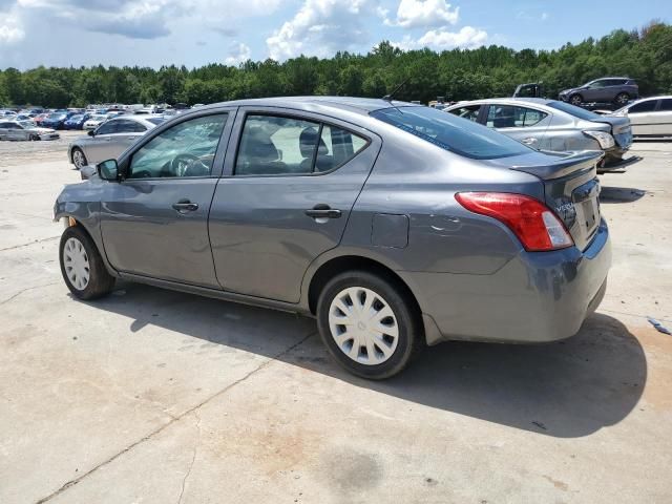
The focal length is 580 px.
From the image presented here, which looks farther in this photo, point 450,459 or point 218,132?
point 218,132

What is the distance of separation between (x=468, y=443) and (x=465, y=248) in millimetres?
980

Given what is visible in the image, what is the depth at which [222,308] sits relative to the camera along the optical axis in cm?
488

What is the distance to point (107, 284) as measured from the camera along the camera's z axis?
5059 mm

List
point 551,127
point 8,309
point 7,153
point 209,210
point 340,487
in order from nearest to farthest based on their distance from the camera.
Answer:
point 340,487, point 209,210, point 8,309, point 551,127, point 7,153

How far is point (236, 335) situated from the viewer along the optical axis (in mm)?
4312

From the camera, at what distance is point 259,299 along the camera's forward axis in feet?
12.9

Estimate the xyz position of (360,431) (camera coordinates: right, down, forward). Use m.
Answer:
(0.13, 0.94, 3.04)

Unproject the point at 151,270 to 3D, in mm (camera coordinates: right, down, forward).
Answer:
(-1421, 142, 4492)

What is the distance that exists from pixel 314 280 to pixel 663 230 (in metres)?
5.44

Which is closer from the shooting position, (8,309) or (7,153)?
(8,309)

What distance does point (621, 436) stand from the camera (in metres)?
2.92

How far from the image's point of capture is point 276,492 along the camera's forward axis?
8.49 feet

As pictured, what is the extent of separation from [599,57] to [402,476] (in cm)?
7258

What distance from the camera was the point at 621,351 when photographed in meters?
3.88

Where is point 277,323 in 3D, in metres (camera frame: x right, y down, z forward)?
(-0.45, 0.56, 4.54)

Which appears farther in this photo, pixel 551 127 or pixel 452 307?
pixel 551 127

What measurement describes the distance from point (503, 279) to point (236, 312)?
2.48 m

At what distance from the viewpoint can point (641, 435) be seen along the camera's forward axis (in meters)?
2.93

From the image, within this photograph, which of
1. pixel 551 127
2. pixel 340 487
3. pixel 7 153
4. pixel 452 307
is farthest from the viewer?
pixel 7 153

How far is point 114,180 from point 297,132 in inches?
68.5

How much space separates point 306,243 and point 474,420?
1.39 meters

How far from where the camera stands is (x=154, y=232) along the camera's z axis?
4.33 m
